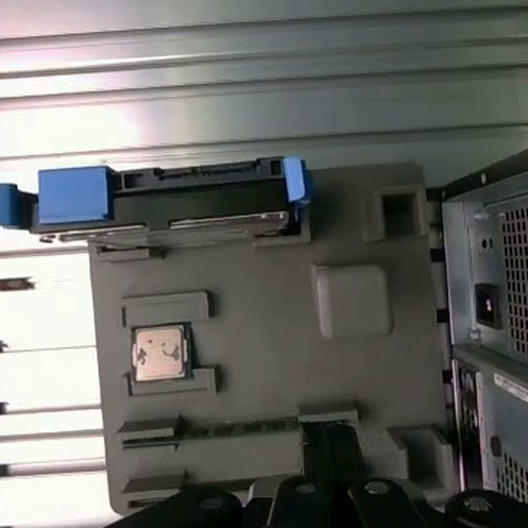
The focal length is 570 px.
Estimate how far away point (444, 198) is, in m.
0.362
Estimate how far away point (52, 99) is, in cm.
37.8
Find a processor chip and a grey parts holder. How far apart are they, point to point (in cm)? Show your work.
Processor chip: pixel (159, 355), depth ≈ 35.4 cm
Grey parts holder: pixel (359, 369), depth ≈ 36.5 cm
Gap across the image ≈ 12.5 cm
Depth gap = 36.5 − 35.4 = 1.1 cm
Straight-line distance = √(gap across the image² + depth gap²) = √(12.5² + 1.1²) = 12.5 cm
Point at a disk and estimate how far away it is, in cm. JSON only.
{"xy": [156, 198], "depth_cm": 21.9}
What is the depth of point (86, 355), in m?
0.370
